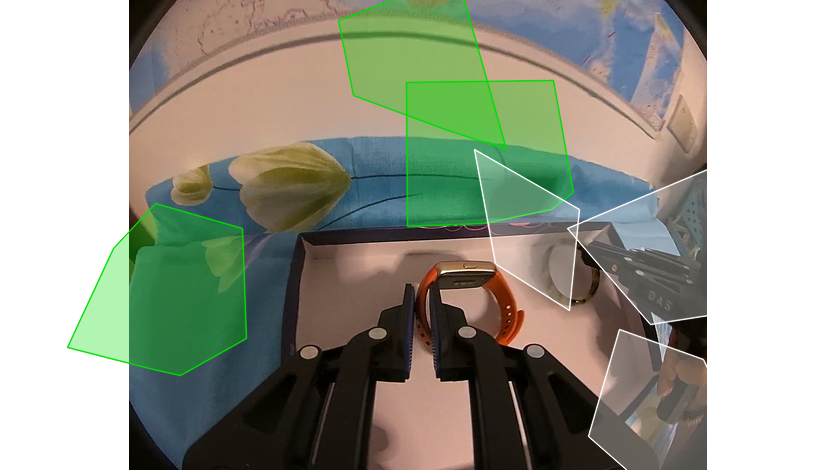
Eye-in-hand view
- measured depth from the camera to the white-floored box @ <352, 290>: 140 mm.
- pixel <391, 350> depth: 70 mm.
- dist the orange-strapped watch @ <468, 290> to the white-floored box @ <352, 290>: 80 mm.
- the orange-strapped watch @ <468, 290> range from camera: 150 mm.
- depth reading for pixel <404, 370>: 61 mm.
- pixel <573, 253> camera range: 181 mm.
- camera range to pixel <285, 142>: 163 mm.
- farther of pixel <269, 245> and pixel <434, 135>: Pixel <434, 135>.
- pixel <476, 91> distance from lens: 158 mm.
